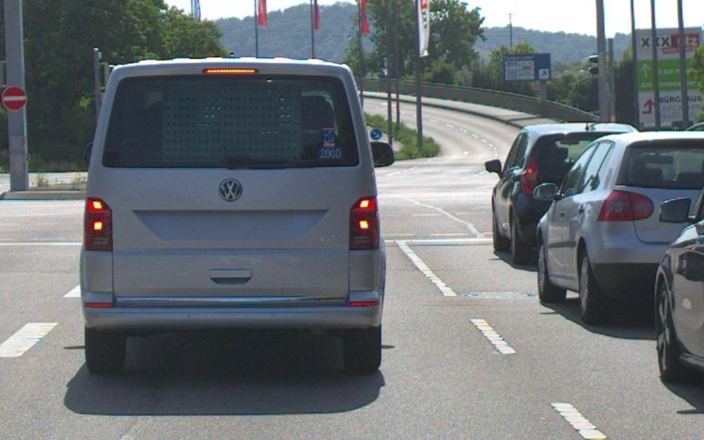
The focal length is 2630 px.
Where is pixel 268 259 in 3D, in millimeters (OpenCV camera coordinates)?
(-492, 235, 15622)

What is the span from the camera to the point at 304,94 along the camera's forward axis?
15.8 meters

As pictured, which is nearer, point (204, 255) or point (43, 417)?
point (43, 417)

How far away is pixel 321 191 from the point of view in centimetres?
1567

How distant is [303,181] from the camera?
15651mm

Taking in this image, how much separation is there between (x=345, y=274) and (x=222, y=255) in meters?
0.75

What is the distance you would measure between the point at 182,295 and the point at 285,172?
96 centimetres

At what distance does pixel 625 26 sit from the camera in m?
64.9

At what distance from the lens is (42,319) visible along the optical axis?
2112 cm

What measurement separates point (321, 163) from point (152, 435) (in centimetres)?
282

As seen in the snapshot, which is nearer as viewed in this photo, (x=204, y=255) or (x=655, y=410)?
(x=655, y=410)

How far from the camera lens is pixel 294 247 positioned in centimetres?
1561

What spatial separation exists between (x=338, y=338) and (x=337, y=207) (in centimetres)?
83

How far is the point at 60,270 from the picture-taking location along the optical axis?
28186 millimetres

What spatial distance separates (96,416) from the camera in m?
14.1

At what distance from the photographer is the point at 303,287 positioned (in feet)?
51.3

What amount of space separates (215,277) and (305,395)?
3.02 feet

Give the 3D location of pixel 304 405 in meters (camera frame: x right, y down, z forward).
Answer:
(-0.27, 1.04, 14.88)

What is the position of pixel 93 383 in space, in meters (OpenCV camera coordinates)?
(-1.57, 0.99, 15.99)

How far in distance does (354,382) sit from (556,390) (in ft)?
4.27
